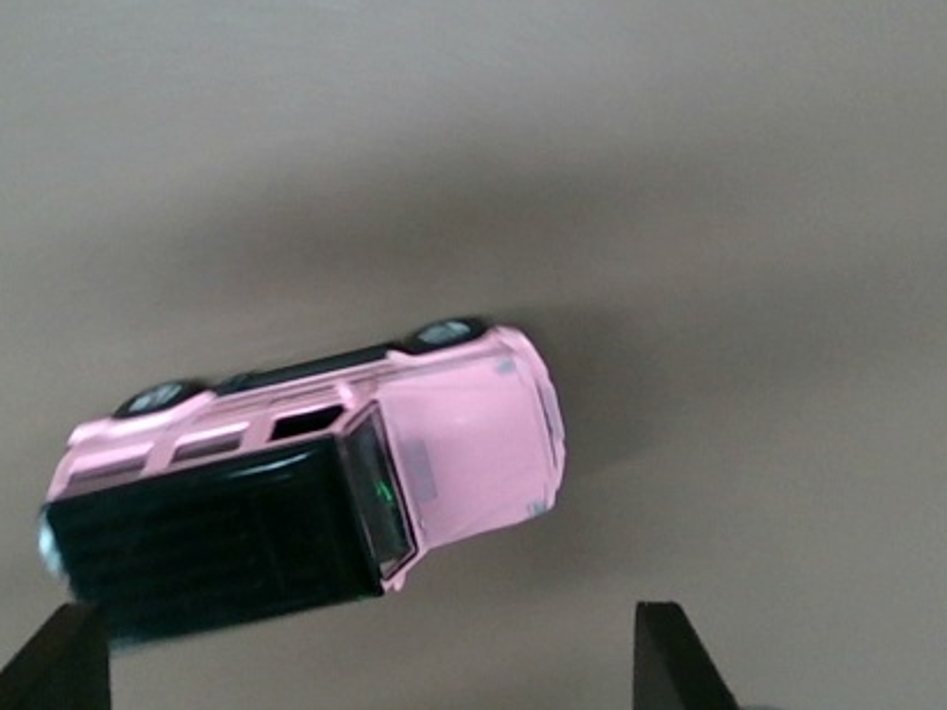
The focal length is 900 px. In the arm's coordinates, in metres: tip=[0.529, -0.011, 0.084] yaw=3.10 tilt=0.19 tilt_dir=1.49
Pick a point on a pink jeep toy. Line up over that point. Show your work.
Pink jeep toy: pixel (277, 492)
Where the gripper would land: (386, 512)
Offset right in the image ~ -0.022 m
Offset up in the image ~ 0.011 m
Image right, in the arm's axes = (cos(yaw), sin(yaw)) = (cos(3.10), sin(3.10)) = (-0.999, 0.042)
Image up, in the arm's axes = (-sin(yaw), cos(yaw)) = (-0.042, -0.999)
Move = offset right * image right + offset up * image up = -0.022 * (-0.999, 0.042) + 0.011 * (-0.042, -0.999) = (0.022, -0.012) m
Target = tip + move = (0.529, -0.011) + (0.022, -0.012) = (0.551, -0.023) m
Length of the move = sqrt(0.022**2 + (-0.012)**2) = 0.025 m
Already lined up (within 0.02 m)? 0.025 >= 0.02, so no
